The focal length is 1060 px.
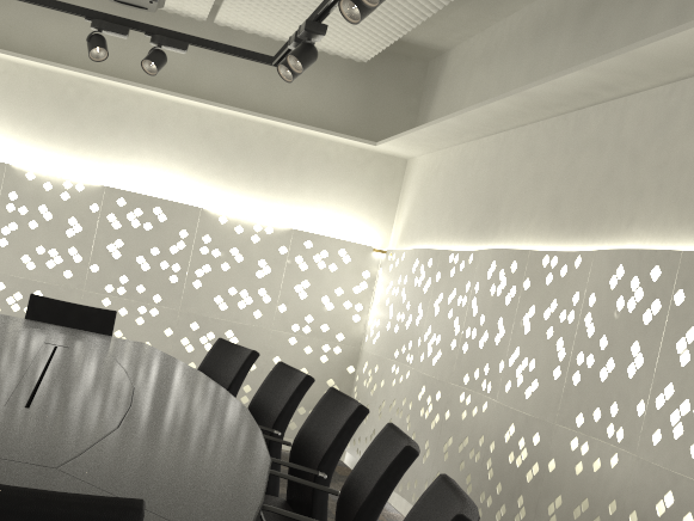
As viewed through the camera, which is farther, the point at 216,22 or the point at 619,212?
the point at 216,22

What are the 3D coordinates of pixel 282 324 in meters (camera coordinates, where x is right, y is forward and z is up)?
(-0.41, 6.68, -0.40)

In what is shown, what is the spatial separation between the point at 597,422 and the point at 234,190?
3.62 metres

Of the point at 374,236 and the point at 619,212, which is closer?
the point at 619,212

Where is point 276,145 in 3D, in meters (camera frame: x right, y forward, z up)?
(-0.45, 6.80, 0.73)

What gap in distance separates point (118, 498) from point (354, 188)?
5.76 metres

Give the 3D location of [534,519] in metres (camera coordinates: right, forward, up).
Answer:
(0.69, 3.88, -0.95)

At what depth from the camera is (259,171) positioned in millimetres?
6778

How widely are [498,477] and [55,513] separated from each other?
3.29 meters

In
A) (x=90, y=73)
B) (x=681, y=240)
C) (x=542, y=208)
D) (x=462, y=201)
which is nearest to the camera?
(x=681, y=240)

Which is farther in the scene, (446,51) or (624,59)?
(446,51)

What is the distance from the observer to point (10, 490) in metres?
1.17

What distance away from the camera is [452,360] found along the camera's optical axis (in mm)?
5101

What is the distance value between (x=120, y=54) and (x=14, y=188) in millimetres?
1057

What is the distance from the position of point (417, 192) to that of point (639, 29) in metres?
2.58

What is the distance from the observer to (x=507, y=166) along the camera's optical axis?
5194 mm

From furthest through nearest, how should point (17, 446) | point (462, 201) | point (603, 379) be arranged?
point (462, 201)
point (603, 379)
point (17, 446)

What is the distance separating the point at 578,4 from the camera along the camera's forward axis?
479 cm

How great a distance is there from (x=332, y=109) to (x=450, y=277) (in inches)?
74.3

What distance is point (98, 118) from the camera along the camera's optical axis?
6546mm

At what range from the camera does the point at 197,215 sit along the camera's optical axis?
21.5ft

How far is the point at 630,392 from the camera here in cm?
345

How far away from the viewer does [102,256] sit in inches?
253
